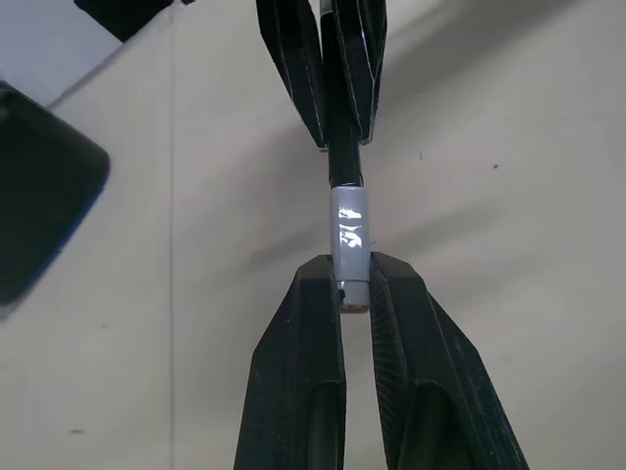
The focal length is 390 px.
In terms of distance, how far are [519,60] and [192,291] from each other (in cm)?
23.0

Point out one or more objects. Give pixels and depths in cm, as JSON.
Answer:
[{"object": "small grey cap", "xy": [349, 236], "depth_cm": 9.6}]

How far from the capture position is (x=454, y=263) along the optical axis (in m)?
0.17

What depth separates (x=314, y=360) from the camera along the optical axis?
2.49 inches

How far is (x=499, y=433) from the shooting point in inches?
2.17

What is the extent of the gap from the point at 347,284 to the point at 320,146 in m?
0.04

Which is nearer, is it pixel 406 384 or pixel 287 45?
pixel 406 384

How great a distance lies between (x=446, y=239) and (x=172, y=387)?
168mm

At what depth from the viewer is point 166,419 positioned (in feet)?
0.68

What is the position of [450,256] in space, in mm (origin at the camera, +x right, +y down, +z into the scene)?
(62, 9, 175)

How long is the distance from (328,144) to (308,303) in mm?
51

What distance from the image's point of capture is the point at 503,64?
20.8cm

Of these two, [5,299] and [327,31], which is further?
[5,299]

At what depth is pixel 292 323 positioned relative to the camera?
0.230 feet

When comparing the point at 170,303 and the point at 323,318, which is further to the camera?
the point at 170,303

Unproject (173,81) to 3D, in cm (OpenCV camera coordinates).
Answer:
(-14.6, -16.2, 40.1)

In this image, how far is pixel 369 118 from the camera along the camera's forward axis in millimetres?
107

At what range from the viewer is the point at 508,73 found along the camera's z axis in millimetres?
204
